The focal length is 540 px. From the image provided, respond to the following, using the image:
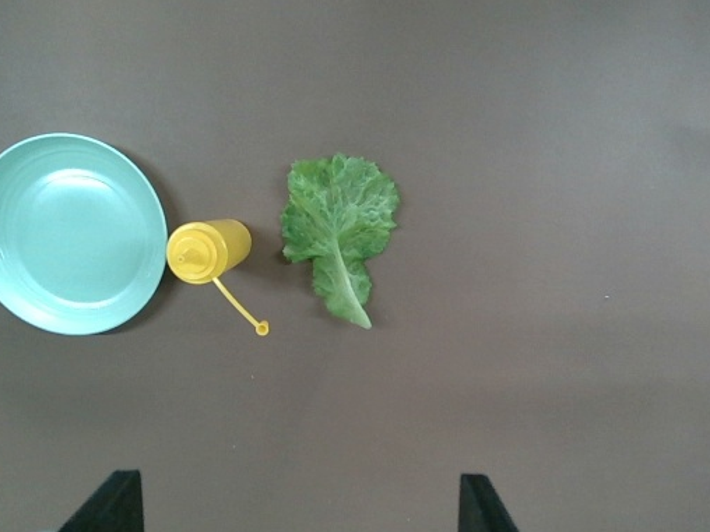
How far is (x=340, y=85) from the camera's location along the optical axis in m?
0.534

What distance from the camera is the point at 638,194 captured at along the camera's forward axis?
0.548 metres

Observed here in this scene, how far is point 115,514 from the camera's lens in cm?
12.8

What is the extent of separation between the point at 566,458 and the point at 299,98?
1.550ft

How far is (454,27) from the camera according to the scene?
1.733 feet

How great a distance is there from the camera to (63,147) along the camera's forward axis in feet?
1.717

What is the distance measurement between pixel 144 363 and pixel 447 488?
35.6cm

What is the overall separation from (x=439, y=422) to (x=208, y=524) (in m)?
0.283

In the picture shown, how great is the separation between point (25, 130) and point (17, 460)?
0.358 metres

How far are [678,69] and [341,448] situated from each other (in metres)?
0.510

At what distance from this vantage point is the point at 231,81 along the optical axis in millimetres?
533

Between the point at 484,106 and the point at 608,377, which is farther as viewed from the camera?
the point at 608,377

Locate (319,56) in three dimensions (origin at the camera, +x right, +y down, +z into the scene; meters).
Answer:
(-0.035, -0.203, 0.531)

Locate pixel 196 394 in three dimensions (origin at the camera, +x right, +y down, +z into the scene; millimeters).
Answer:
(-170, 138, 571)

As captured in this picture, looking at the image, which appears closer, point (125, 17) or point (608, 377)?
point (125, 17)

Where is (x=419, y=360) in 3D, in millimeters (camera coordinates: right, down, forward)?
(68, 100, 568)

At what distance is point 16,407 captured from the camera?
1.877 ft

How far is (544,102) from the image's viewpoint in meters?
0.537

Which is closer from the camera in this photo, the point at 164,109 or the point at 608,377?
the point at 164,109

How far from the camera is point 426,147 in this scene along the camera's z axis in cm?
54.2

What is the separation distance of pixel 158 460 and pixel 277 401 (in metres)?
0.150
